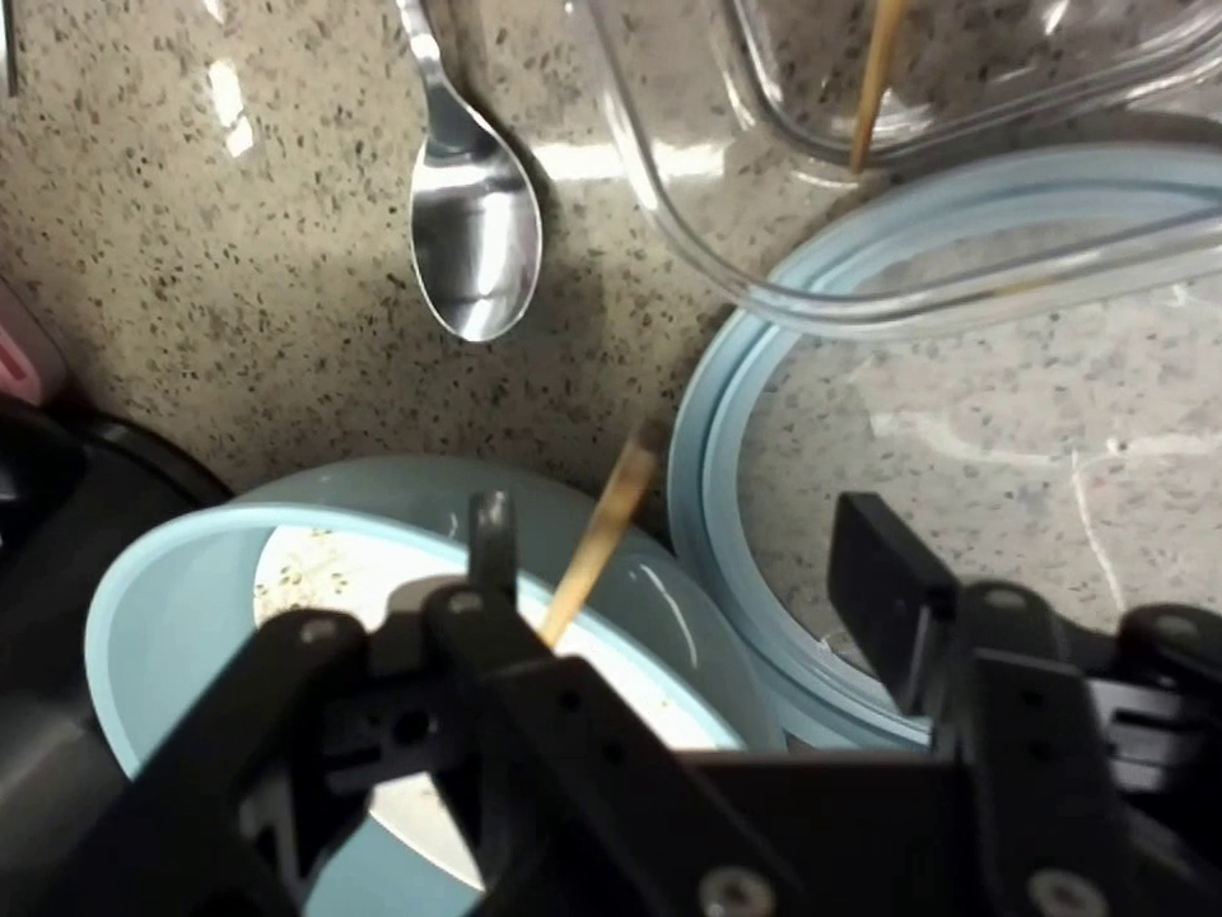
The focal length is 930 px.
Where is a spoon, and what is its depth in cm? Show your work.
Location: (477, 236)
Edges: (412, 172), (523, 167)
Span in pixels = √((523 - 412)² + (172 - 167)²) = 111 px
True span ≈ 3.0 cm
Depth = focal length × true span / span in pixels = 930 × 3.0 / 111 = 25.1 cm
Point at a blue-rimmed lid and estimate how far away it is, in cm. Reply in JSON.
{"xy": [709, 446], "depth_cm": 25.9}
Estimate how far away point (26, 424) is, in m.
0.308
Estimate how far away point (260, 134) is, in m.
0.271
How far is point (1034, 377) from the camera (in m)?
0.226
